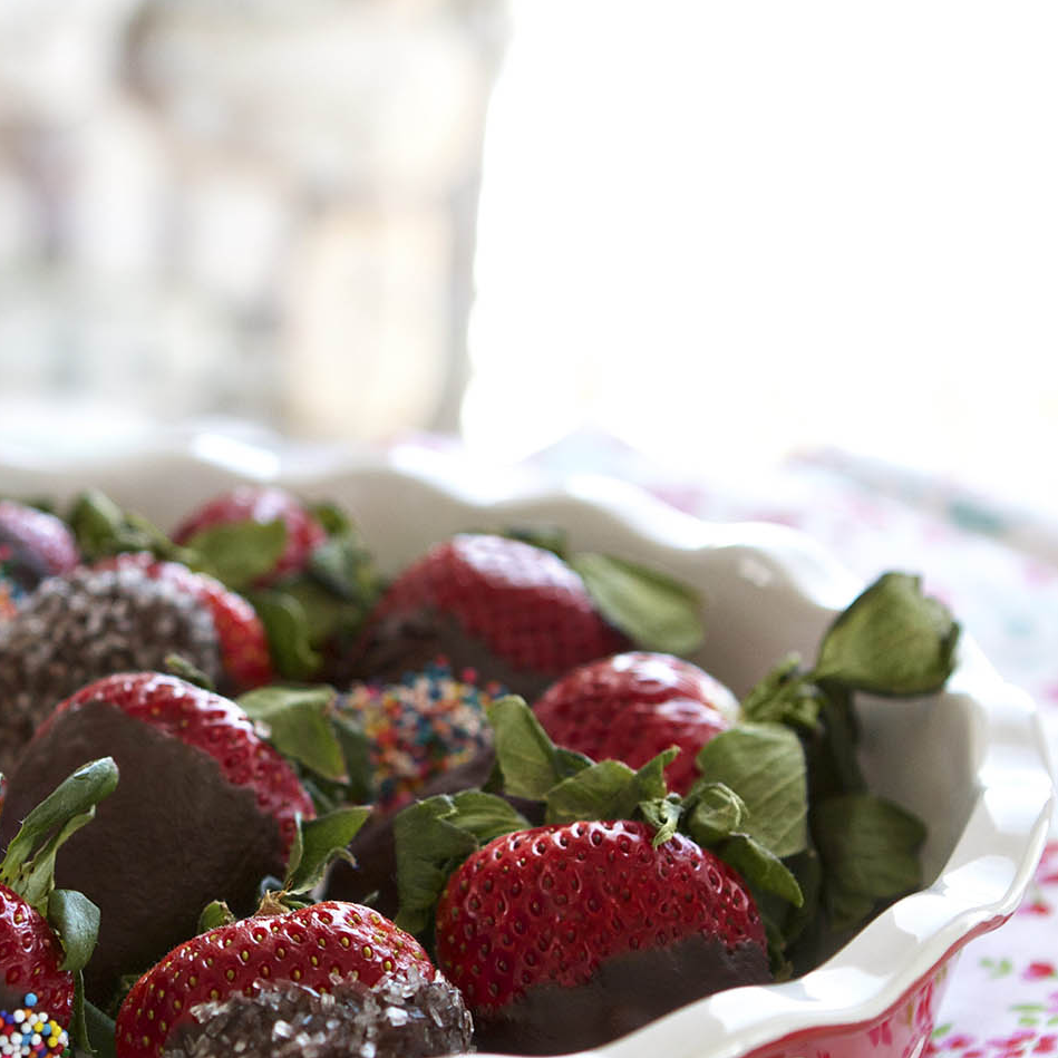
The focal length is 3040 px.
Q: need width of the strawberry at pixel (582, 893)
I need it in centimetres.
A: The strawberry at pixel (582, 893) measures 4.1 cm across.
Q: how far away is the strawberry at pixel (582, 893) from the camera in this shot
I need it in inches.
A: The strawberry at pixel (582, 893) sits 16.8 in from the camera.
